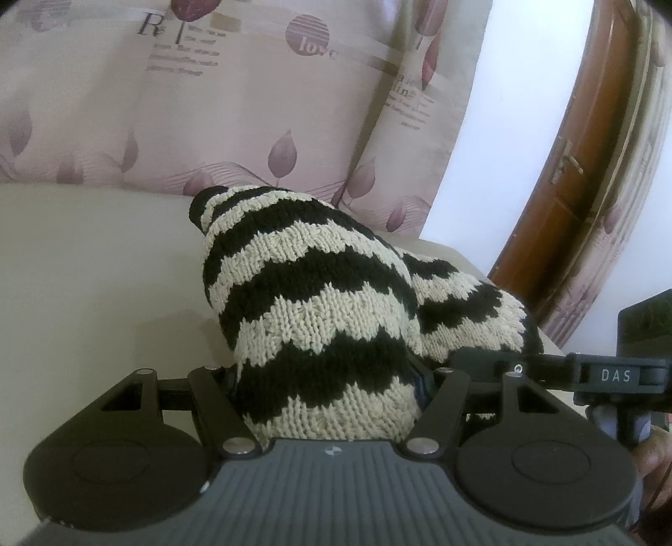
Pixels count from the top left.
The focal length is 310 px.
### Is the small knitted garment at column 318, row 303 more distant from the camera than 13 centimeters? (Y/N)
N

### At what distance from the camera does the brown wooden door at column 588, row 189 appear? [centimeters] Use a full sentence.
In this image, the depth of the brown wooden door at column 588, row 189 is roughly 94 centimeters.

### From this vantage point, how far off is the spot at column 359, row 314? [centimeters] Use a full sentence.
The depth of the spot at column 359, row 314 is 10 centimeters.

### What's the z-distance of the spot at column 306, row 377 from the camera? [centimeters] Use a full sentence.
From where the picture was taken, the spot at column 306, row 377 is about 8 centimeters away.

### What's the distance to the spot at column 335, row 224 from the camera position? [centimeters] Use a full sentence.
The spot at column 335, row 224 lies at roughly 13 centimeters from the camera.

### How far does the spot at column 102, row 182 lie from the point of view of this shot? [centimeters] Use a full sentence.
In this image, the depth of the spot at column 102, row 182 is roughly 40 centimeters.

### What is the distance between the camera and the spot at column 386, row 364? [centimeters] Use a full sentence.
The distance from the camera to the spot at column 386, row 364 is 9 centimeters.

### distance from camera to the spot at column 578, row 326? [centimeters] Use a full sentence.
Measured from the camera, the spot at column 578, row 326 is 130 centimeters away.

